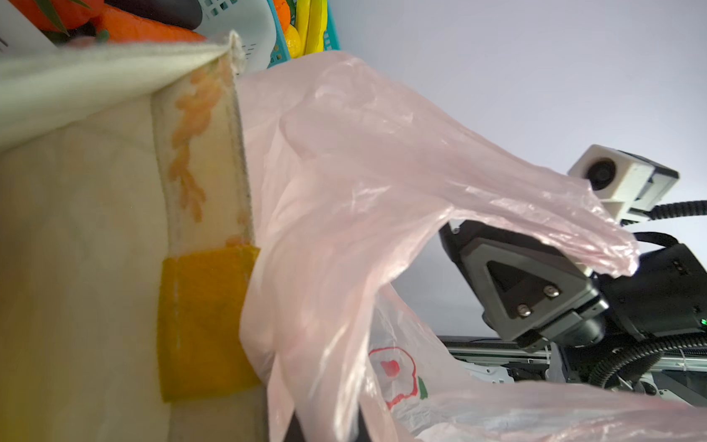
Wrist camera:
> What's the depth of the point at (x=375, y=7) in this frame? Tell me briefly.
0.577 metres or so.
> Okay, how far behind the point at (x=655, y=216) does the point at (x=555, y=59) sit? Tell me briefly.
0.329 metres more distance.
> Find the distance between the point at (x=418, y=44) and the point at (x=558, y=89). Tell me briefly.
Best guess: 0.277 metres.
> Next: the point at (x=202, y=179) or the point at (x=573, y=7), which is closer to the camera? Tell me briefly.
the point at (x=202, y=179)
